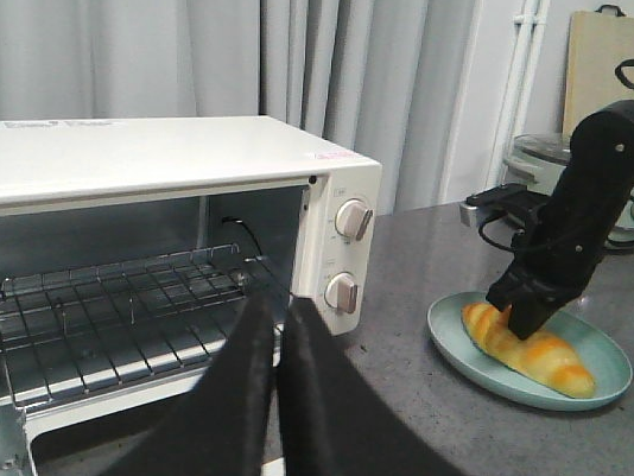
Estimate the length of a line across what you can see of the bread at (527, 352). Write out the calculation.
Actual size ≈ 4.9 cm
Edges: (516, 371), (540, 330)
Size in the image = √((540 − 516)² + (371 − 330)²) = 48 px
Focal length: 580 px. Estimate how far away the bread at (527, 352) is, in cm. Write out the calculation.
Depth = focal length × actual size / size in the image = 580 × 4.9 / 48 = 59.2 cm
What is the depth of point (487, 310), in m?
0.638
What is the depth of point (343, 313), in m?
0.564
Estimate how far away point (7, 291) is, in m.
0.578
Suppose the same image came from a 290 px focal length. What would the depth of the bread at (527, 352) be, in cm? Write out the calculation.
Depth = focal length × actual size / size in the image = 290 × 4.9 / 48 = 29.6 cm
